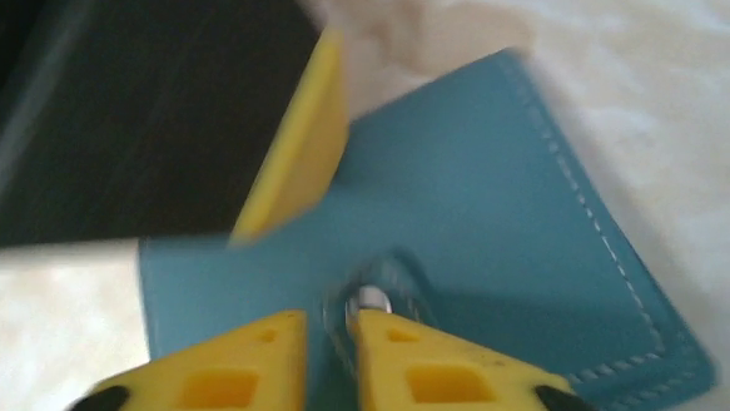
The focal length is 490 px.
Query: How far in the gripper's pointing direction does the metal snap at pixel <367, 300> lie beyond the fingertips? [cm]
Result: 1.5 centimeters
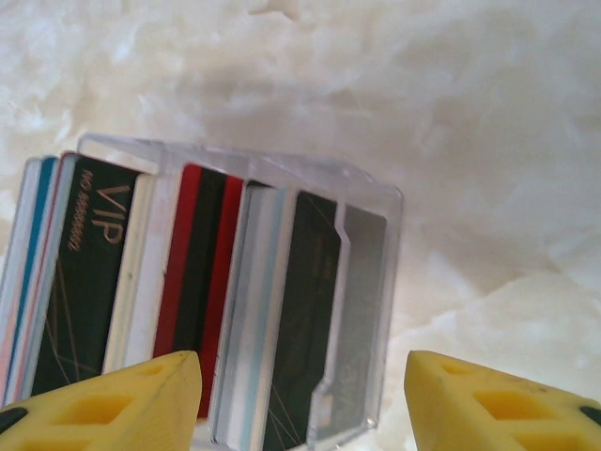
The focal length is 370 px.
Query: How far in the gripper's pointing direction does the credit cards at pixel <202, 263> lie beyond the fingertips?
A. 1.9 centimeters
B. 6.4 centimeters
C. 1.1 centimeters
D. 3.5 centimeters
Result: D.
